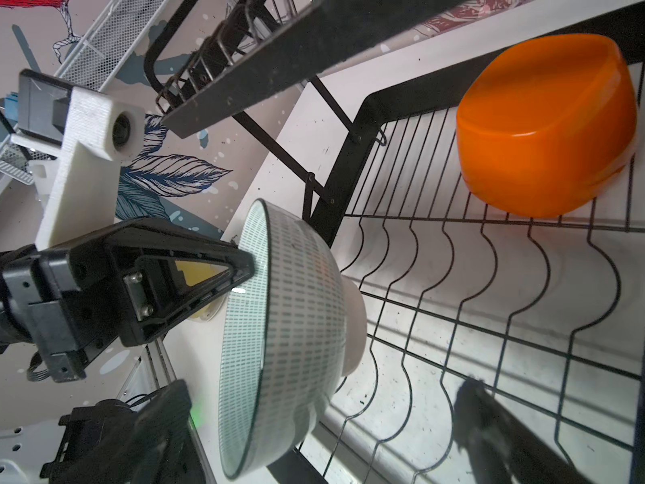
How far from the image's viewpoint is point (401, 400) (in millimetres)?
242

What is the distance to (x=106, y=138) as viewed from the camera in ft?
0.469

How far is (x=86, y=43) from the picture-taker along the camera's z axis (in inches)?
18.47

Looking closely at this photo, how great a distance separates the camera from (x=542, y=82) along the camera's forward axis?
0.597 feet

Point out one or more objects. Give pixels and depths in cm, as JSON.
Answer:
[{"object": "orange bowl", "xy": [544, 125], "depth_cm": 17.0}]

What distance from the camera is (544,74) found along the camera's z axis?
0.183 metres

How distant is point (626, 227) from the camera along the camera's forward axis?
184mm

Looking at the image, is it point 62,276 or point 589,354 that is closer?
point 62,276

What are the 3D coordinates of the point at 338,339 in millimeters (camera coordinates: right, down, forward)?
(6, 35, 107)

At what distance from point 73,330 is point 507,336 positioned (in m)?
0.271

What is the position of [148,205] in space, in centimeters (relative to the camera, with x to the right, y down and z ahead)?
(-39.1, -7.7, 61.3)

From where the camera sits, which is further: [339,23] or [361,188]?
[361,188]

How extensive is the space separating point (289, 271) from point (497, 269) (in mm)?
203

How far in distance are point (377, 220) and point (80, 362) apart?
28.2 cm

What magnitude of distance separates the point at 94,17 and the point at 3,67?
163 millimetres

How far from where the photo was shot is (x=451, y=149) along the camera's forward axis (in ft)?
1.001

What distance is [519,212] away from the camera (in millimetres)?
225
